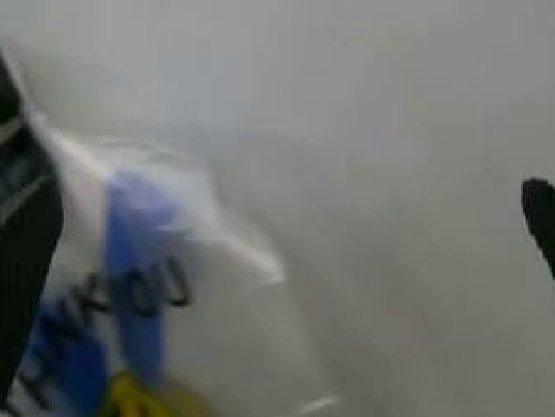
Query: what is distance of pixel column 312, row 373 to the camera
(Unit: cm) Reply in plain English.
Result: The image puts pixel column 312, row 373 at a depth of 35.6 centimetres.
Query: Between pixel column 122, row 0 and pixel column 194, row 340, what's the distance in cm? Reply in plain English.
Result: The Euclidean distance from pixel column 122, row 0 to pixel column 194, row 340 measures 18.0 centimetres.
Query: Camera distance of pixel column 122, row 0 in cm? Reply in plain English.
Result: By my estimate, pixel column 122, row 0 is 36.3 centimetres from the camera.
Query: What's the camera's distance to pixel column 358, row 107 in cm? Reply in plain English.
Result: Along the camera's viewing axis, pixel column 358, row 107 is 36.7 centimetres out.
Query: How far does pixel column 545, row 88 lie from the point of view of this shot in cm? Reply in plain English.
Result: Pixel column 545, row 88 sits 35.5 centimetres from the camera.
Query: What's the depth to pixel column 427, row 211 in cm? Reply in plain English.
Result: The estimated depth of pixel column 427, row 211 from the camera is 37.9 centimetres.
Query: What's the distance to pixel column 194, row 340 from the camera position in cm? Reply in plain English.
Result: Pixel column 194, row 340 has a depth from the camera of 37.2 centimetres.
